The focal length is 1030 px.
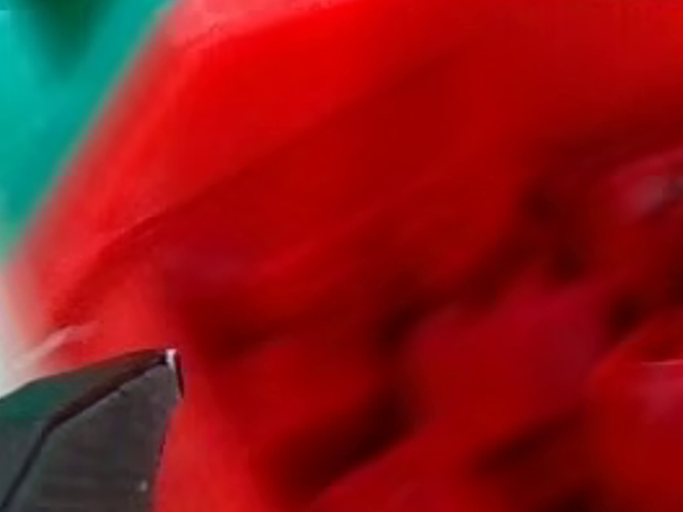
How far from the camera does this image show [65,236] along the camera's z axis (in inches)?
6.30

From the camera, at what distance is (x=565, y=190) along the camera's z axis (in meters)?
0.191

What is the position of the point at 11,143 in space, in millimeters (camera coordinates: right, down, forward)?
(-53, -18, 175)

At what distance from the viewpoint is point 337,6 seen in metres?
0.144

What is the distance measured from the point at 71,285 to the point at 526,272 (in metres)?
0.076

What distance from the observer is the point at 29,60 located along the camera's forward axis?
183mm

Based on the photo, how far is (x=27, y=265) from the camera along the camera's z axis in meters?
0.168

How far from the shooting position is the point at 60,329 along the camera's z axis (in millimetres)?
164

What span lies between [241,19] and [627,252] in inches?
3.35

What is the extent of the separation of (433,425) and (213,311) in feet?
0.131

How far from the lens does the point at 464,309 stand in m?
0.177

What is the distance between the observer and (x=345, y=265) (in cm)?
18.1

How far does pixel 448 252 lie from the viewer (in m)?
0.184

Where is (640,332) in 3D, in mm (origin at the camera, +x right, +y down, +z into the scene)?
(52, 13, 174)

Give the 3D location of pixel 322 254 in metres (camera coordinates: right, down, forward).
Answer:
(-0.003, 0.000, 0.179)
